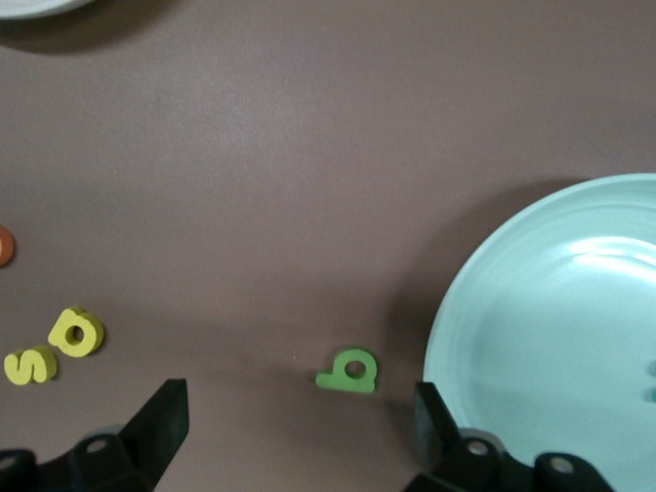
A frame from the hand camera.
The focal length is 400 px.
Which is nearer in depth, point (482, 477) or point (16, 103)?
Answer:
point (482, 477)
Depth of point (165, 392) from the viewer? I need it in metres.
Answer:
0.136m
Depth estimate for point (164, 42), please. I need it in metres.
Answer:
0.211m
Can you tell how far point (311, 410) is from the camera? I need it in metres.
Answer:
0.226m
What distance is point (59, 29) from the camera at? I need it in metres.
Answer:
0.213m
